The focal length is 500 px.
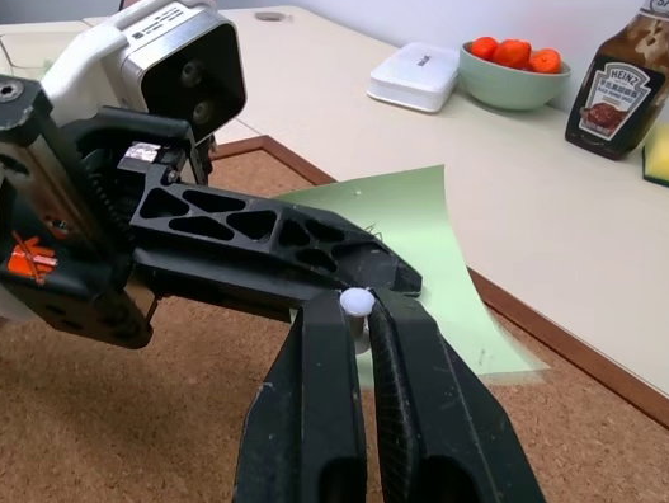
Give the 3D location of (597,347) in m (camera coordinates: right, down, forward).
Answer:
(0.144, 0.053, 0.281)

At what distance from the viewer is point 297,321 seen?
0.08m

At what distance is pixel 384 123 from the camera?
19.98 inches

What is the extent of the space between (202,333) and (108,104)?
0.386ft

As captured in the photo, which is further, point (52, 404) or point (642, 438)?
point (642, 438)

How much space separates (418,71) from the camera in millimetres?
580

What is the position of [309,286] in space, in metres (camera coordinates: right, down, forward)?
(-0.006, 0.009, 0.126)

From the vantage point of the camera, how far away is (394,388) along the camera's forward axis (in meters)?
0.07

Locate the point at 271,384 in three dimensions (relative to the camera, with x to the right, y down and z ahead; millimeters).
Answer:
(-9, 19, 69)

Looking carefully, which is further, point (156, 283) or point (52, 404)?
point (52, 404)

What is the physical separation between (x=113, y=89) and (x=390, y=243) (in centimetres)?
10.0

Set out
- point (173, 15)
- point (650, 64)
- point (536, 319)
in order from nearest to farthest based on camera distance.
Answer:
point (173, 15) < point (536, 319) < point (650, 64)

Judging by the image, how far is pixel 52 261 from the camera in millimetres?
118

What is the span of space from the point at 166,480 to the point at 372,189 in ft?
0.41

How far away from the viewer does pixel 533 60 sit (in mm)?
587

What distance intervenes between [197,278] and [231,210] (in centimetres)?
2.0

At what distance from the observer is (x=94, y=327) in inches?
5.02

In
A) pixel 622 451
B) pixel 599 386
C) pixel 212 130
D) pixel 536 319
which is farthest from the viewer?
pixel 536 319

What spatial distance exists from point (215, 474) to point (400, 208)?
4.64 inches

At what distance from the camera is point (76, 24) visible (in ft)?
2.09

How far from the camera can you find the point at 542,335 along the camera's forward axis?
271mm

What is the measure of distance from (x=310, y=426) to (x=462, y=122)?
525 millimetres

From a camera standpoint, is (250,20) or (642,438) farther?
(250,20)
